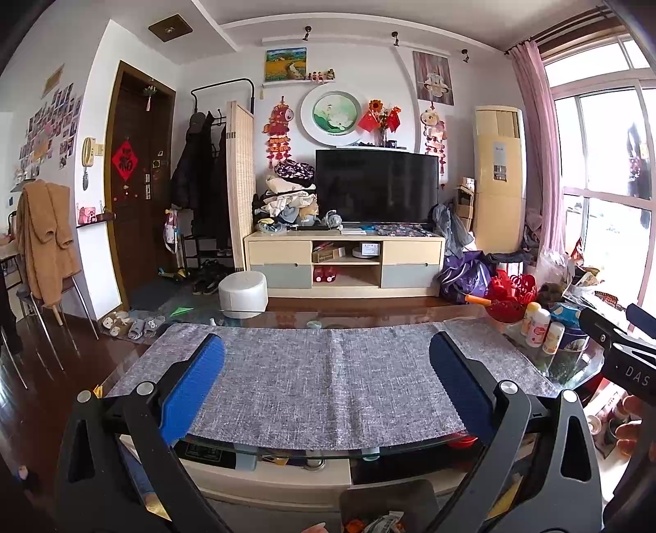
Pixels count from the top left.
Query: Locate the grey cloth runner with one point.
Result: (328, 382)
